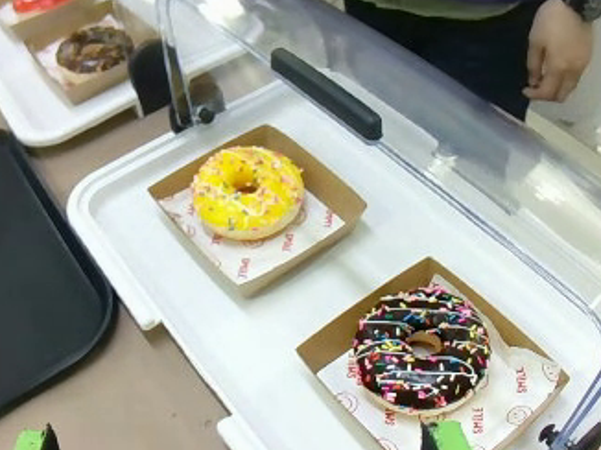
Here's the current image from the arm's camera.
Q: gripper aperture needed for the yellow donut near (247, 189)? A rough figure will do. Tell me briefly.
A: 94 millimeters wide.
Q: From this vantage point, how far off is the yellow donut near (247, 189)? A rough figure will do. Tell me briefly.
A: 585 millimeters, roughly.
